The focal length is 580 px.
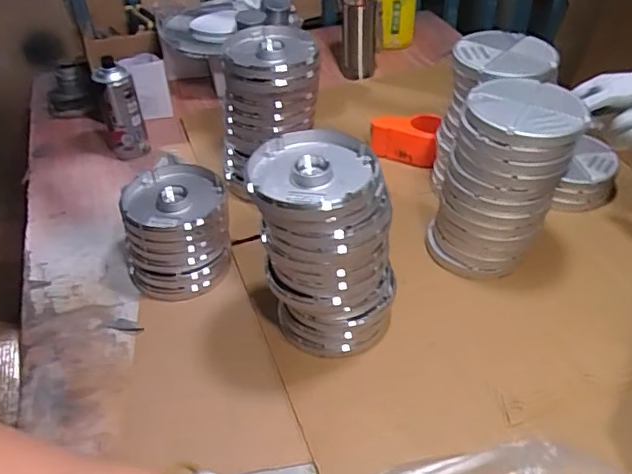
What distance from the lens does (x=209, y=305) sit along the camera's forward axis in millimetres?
757

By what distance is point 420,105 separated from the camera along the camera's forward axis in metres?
1.11

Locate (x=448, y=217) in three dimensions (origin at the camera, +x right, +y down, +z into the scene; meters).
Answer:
(0.171, -0.025, 0.745)

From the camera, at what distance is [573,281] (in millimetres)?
748

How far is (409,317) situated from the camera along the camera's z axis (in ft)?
2.42

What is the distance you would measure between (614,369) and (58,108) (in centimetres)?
101.9

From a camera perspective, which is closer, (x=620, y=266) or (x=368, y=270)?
(x=368, y=270)

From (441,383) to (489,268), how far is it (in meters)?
0.17

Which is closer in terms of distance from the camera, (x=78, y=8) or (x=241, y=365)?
(x=241, y=365)

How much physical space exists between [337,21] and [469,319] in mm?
906

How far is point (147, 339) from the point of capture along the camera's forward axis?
72.2cm

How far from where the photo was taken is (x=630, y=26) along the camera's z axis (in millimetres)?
1559

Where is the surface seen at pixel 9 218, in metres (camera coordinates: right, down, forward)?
(-0.705, -0.042, 1.345)

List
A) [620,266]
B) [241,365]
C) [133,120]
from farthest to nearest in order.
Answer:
[133,120], [620,266], [241,365]

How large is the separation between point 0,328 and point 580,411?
91.2 cm

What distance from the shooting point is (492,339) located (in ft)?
2.35

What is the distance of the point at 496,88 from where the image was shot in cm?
69.7

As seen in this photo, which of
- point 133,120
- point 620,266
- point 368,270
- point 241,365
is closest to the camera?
point 368,270

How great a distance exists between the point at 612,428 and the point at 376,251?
31.6cm

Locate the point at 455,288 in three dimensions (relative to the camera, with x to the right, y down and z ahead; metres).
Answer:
(0.186, 0.069, 0.771)

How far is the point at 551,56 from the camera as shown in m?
0.75

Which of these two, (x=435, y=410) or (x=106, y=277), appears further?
(x=106, y=277)

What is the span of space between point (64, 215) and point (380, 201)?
54.0 cm
